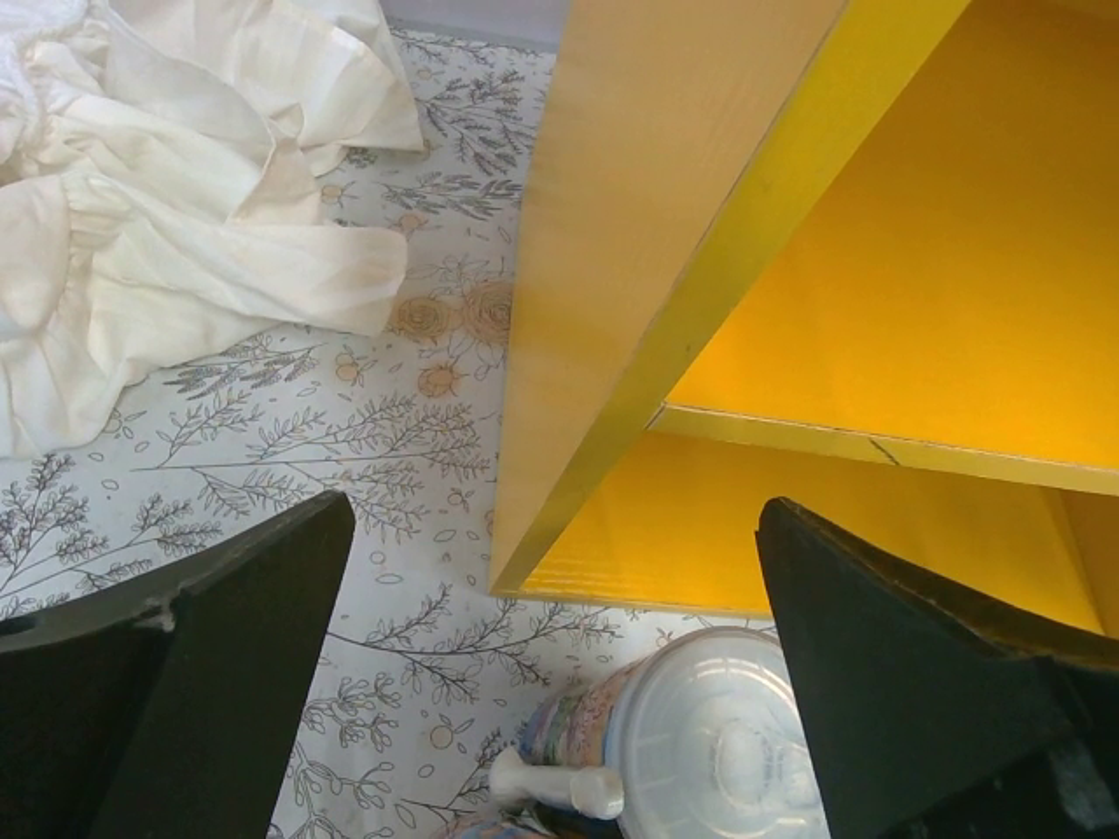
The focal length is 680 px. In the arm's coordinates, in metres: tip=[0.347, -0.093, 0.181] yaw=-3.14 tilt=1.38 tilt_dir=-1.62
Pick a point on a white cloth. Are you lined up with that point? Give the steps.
White cloth: at (168, 126)
Where the gripper would land, going straight down: (458, 655)
Gap right in the picture ≈ -0.155 m
Gap up in the picture ≈ 0.212 m
Picture right, in the arm's axes = (cos(yaw), sin(yaw)) = (cos(-3.14), sin(-3.14)) = (-1.000, -0.002)
Picture up, in the arm's axes = (-sin(yaw), cos(yaw)) = (0.002, -1.000)
Move = gap right × picture right + gap up × picture up = -0.155 × (-1.000, -0.002) + 0.212 × (0.002, -1.000) = (0.155, -0.212) m
New position = tip + move = (0.347, -0.093) + (0.155, -0.212) = (0.502, -0.305) m
Length of the move = √(0.155² + (-0.212)²) = 0.263 m
Lined up (within 0.02 m)? 0.263 ≥ 0.02, so no
